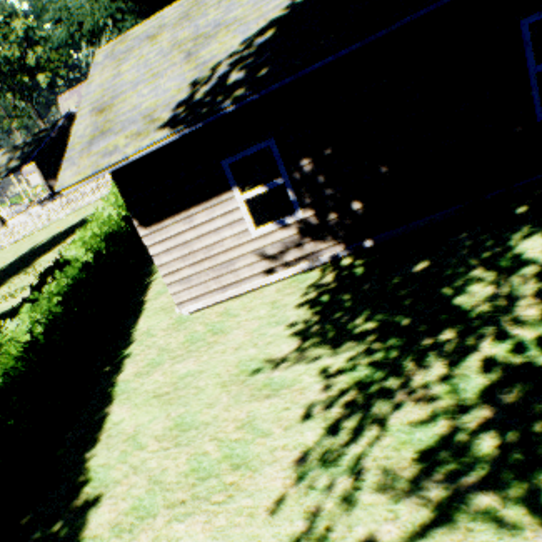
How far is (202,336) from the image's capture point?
1028 cm

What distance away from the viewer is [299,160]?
34.2 ft

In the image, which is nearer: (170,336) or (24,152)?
(170,336)

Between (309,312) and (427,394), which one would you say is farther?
(309,312)

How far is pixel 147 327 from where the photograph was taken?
11820 mm

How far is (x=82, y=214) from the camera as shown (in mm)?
35922

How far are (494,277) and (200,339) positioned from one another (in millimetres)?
4917

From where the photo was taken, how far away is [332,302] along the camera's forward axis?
31.2 feet

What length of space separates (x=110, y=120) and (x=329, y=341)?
6.01 m

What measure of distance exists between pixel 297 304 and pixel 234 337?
1297 mm

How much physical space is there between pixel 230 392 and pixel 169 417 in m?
1.05

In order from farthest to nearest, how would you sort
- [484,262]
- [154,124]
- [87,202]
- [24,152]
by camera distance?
1. [24,152]
2. [87,202]
3. [154,124]
4. [484,262]

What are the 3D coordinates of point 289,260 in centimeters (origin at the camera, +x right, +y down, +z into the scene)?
(30, -15, 1113)

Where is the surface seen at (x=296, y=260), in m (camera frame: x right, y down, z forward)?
(0.43, -0.15, 11.13)

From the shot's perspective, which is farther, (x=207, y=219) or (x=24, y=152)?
(x=24, y=152)

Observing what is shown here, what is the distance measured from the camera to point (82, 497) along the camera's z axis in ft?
22.4

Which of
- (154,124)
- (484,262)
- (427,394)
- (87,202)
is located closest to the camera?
(427,394)

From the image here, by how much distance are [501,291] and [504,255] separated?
103cm

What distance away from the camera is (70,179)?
931 centimetres

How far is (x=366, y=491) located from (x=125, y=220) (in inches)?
591

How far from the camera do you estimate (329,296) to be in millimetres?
9807

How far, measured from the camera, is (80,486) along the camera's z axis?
23.3 ft

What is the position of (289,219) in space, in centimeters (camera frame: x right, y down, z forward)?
(28, -95, 1084)
